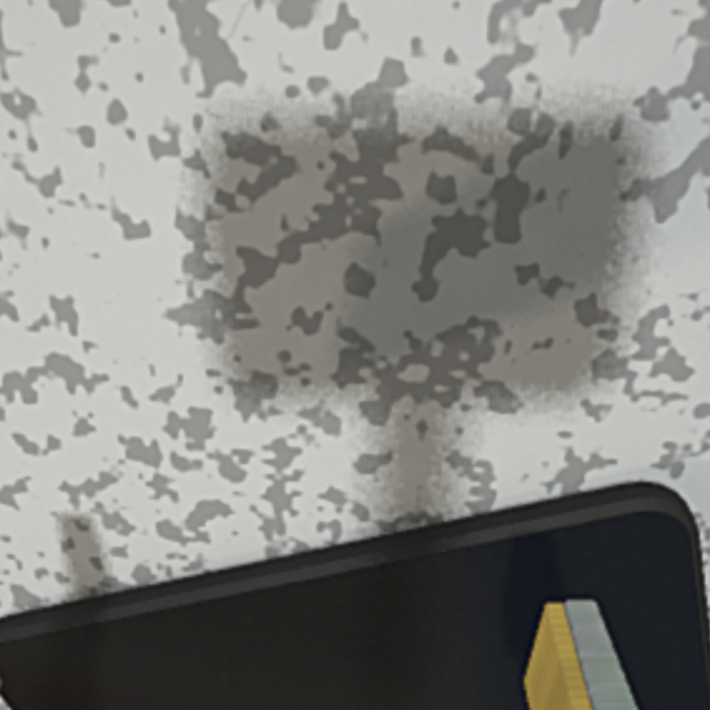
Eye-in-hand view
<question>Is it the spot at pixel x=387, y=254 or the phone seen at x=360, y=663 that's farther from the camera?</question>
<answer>phone seen at x=360, y=663</answer>
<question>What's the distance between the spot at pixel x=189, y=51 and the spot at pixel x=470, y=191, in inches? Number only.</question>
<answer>1.8</answer>
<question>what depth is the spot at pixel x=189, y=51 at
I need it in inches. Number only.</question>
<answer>4.9</answer>
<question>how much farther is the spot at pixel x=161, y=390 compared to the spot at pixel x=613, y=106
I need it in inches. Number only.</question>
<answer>0.9</answer>
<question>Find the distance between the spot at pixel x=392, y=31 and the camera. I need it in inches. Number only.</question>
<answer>4.8</answer>
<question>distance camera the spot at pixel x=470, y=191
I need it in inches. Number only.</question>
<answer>5.2</answer>
